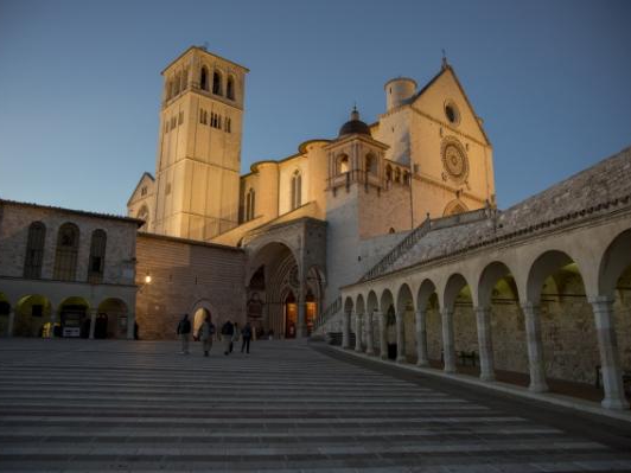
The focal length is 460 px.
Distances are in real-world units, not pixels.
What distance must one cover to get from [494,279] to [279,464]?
9.12m

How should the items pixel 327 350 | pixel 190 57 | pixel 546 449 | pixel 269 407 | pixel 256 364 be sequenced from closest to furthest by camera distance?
pixel 546 449 < pixel 269 407 < pixel 256 364 < pixel 327 350 < pixel 190 57

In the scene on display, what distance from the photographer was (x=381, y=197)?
31.1 metres

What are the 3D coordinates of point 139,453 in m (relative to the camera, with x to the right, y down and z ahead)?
(-1.72, 2.12, 4.44)

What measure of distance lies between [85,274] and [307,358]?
15.1 metres

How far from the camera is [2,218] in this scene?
76.1 ft

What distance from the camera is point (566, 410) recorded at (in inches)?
318

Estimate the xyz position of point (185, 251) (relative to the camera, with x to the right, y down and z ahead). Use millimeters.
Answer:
(-8697, 1026, 30512)

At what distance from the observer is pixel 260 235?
110 ft

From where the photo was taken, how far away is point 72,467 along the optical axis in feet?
12.9

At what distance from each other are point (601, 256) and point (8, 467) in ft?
29.4

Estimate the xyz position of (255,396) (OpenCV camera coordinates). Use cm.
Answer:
(-104, 276, 790)

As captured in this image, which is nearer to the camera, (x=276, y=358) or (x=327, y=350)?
(x=276, y=358)

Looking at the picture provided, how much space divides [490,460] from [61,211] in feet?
84.0

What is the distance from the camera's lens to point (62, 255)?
24.6 meters

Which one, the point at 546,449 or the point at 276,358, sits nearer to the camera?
the point at 546,449

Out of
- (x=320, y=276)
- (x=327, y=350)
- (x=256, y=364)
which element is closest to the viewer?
(x=256, y=364)

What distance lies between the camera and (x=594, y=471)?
4.57 meters

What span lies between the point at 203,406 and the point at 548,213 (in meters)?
9.80

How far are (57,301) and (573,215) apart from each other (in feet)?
78.9

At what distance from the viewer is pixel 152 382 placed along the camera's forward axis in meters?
8.80

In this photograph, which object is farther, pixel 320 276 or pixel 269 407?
pixel 320 276

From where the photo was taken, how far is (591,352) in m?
12.7
